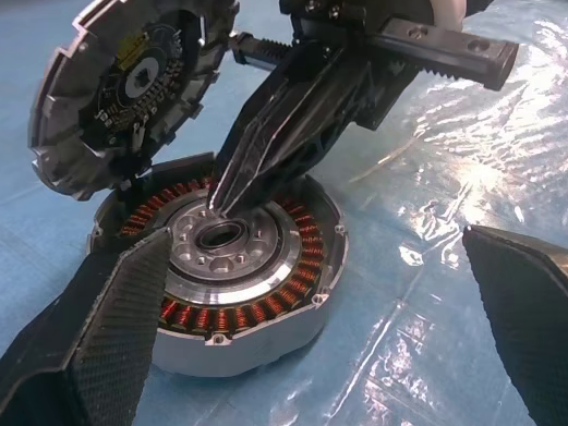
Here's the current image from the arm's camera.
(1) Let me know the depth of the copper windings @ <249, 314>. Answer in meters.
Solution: 0.139 meters
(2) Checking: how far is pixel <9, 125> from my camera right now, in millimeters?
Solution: 256 millimeters
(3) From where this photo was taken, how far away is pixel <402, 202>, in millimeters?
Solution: 228 millimeters
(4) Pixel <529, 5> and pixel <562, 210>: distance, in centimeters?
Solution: 41.7 centimeters
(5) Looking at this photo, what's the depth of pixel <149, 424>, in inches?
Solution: 5.3 inches
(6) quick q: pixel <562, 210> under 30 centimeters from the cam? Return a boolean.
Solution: true
